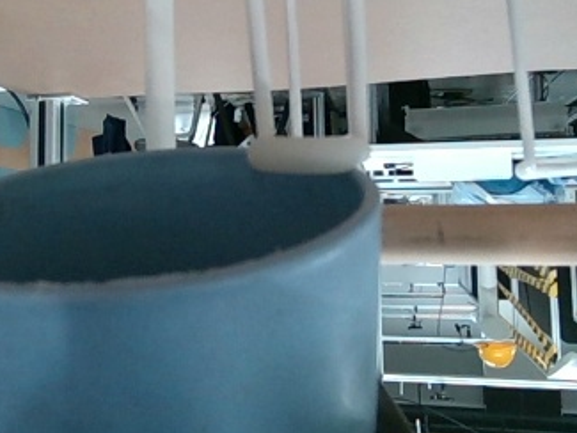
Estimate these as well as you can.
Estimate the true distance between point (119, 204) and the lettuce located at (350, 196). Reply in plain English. I don't see any lettuce in this image.
Which is at a greater distance from the camera, point (109, 25) or point (489, 238)? Reply in plain English. My answer is point (109, 25).
nearer the camera? point (61, 93) or point (34, 380)
Reply in plain English. Point (34, 380), by the look of it.
At which pixel can you see the cup, and how far away, in mm? (164, 373), 78 millimetres
